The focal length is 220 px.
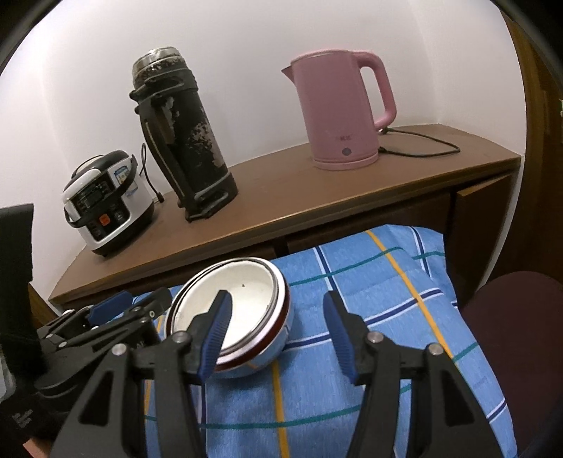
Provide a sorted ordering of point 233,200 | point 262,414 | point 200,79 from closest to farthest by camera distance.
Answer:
point 262,414, point 233,200, point 200,79

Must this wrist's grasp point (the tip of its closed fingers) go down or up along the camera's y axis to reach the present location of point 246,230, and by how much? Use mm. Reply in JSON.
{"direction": "up", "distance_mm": 52}

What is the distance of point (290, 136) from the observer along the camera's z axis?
0.60 metres

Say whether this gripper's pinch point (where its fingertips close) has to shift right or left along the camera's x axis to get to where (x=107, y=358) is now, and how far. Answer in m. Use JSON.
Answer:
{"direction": "left", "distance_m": 0.068}

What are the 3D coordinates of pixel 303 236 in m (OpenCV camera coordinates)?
(0.043, -0.007, 0.321)

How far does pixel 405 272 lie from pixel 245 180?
0.38m

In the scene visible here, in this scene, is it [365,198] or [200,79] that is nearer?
[365,198]

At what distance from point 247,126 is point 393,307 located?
0.59 metres

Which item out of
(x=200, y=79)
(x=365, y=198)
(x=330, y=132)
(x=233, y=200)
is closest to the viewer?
(x=365, y=198)

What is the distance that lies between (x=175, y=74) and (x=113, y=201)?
0.27 m

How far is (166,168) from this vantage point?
307 millimetres

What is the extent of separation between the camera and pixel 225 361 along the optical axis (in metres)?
0.13

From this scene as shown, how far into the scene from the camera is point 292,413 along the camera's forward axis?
14.1cm

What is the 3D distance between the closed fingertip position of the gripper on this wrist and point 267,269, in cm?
6.5

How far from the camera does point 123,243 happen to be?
0.42m

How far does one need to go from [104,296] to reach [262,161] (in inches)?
20.91

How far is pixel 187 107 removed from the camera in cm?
28.6

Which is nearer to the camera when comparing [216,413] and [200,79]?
[216,413]

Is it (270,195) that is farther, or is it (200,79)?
(200,79)

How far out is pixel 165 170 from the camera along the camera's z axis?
310 millimetres

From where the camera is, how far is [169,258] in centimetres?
31.4

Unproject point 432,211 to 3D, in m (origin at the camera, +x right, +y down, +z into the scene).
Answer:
(0.288, -0.055, 0.316)

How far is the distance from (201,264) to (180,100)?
0.28 meters

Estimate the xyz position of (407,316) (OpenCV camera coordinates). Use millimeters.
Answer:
(132, 74, 177)

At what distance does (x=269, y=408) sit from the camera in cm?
15.0

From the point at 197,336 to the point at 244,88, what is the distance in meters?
0.64

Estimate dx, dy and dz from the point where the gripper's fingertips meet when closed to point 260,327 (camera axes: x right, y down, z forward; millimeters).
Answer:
(-11, 24, 14)
